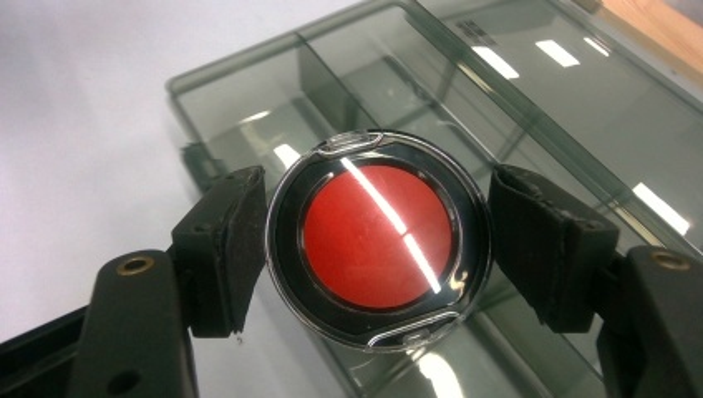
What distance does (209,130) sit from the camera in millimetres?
193

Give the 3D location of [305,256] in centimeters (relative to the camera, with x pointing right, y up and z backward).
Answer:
(-1.1, -1.4, -8.6)

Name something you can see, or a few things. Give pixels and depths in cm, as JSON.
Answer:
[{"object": "red disc", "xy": [378, 237], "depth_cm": 8.6}]

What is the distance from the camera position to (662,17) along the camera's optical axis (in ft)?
0.827

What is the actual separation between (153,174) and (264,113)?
65mm

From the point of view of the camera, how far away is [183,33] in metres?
0.228

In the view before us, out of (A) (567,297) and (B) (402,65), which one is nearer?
(A) (567,297)

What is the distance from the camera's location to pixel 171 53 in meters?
0.219

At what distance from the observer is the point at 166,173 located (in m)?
0.180

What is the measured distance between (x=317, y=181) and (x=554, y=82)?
19.8cm

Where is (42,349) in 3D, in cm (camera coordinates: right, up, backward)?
(-5.3, -2.6, -6.1)

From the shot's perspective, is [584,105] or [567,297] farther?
[584,105]

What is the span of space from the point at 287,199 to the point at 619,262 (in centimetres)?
7.1

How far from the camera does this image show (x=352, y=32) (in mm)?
234

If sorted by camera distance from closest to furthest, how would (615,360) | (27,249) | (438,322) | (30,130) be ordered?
(615,360)
(438,322)
(27,249)
(30,130)

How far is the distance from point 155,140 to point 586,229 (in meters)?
0.194

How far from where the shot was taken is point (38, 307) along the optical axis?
0.148 metres

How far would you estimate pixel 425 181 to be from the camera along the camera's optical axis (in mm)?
90
